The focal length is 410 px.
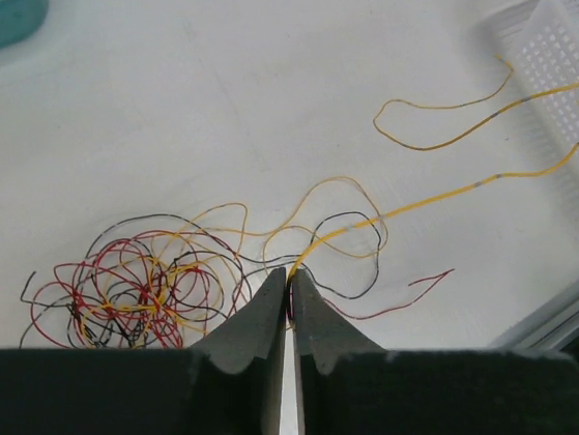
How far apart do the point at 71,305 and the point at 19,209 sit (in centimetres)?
9.8

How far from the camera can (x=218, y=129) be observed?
409mm

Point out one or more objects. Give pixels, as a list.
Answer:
- yellow cable [394, 214]

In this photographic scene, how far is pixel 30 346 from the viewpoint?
332 millimetres

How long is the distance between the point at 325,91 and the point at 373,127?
0.065 meters

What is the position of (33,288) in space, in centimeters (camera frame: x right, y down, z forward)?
(-22.3, 6.2, 34.3)

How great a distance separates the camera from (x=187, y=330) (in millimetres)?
360

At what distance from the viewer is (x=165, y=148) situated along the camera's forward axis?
15.50 inches

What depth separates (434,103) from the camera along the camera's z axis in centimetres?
47.4

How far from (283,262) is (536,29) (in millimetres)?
393

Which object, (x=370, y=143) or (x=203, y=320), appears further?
(x=370, y=143)

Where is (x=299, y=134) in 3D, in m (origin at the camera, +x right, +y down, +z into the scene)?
(0.008, -0.087, 0.428)

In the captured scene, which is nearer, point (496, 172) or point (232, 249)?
point (232, 249)

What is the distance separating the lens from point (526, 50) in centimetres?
49.2

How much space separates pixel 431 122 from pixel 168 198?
30.4 centimetres

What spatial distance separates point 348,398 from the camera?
0.030m

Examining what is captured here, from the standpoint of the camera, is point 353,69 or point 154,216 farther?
point 353,69

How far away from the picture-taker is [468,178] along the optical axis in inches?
18.24
